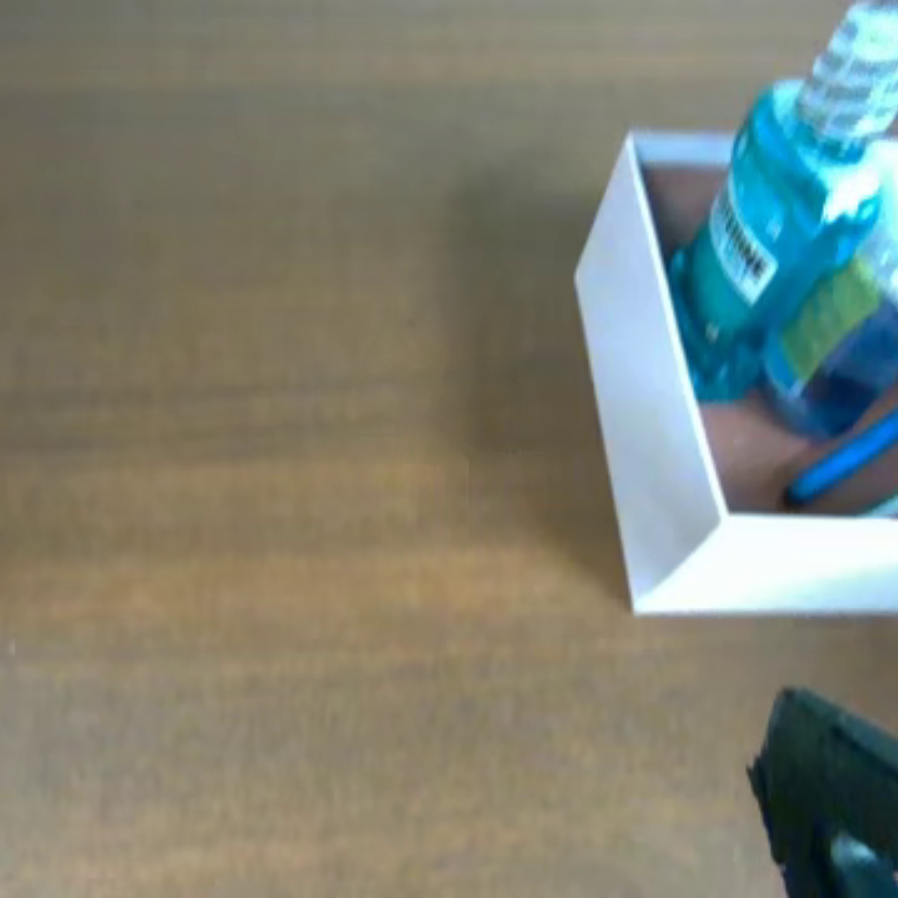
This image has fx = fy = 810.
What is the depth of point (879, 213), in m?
0.289
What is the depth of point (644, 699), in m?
0.324
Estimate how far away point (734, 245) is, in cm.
33.0
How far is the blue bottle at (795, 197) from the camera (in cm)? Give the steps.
True span ≈ 5.7 cm
Edges: (733, 165), (868, 235)
Span in pixels = √((868 − 733)² + (235 − 165)²) = 152 px
Depth = focal length × true span ÷ span in pixels = 810 × 5.7 ÷ 152 = 30.4 cm
